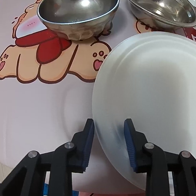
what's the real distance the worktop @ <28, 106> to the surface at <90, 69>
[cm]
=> Just about 10.0 centimeters.
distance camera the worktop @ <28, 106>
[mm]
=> Depth: 150 millimeters.
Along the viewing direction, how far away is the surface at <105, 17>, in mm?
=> Looks like 116 millimeters.
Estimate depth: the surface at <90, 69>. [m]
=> Depth: 0.159 meters.
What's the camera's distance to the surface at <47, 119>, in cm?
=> Depth: 14.6 centimeters.
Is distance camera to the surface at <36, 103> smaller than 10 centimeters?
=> no
